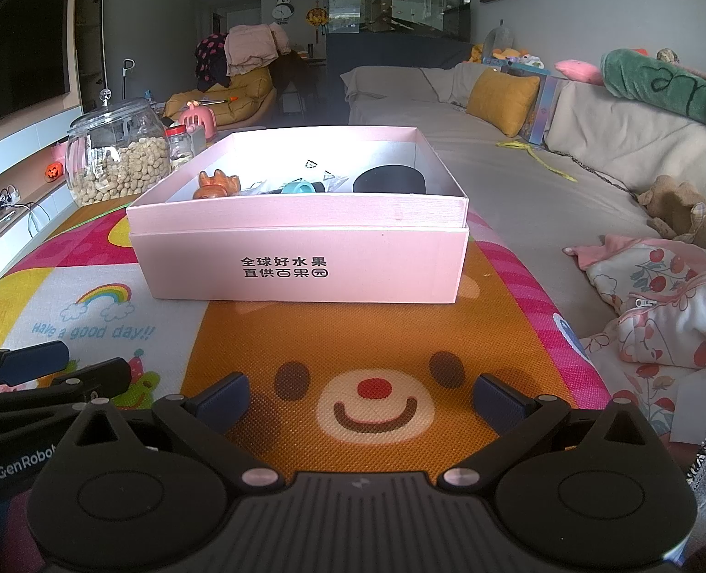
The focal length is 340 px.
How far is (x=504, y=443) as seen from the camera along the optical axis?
0.206 feet

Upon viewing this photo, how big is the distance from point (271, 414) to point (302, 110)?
12.537ft

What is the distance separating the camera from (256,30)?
1.956m

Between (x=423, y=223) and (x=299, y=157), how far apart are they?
210 mm

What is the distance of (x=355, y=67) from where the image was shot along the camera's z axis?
186.2 cm

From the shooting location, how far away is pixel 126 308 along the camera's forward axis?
0.652 feet

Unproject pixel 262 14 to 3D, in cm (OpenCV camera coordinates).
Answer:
(-148.9, -438.8, 411.2)

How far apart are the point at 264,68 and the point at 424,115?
1.530 meters

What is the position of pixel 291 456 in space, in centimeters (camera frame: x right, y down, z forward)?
(-2.5, 6.8, 12.4)

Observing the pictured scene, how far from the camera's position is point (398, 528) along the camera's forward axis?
1.65 inches

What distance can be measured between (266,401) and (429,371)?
0.256 feet

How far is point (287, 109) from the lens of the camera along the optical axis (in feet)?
11.195

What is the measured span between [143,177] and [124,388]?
653 mm

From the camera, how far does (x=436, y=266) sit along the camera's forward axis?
0.181 meters

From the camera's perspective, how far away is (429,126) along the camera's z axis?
3.551 feet

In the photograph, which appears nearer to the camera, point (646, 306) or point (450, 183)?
point (450, 183)

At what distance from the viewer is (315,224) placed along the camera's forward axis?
0.170 m

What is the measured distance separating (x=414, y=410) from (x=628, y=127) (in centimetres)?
100.0

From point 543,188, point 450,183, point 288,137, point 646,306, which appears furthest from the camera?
point 543,188

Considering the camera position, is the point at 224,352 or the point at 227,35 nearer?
the point at 224,352

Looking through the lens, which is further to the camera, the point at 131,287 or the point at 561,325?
the point at 131,287

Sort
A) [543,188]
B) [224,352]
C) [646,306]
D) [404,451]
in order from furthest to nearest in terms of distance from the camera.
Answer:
[543,188], [646,306], [224,352], [404,451]

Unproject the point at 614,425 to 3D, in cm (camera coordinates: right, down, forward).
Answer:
(6.6, 3.5, 6.3)
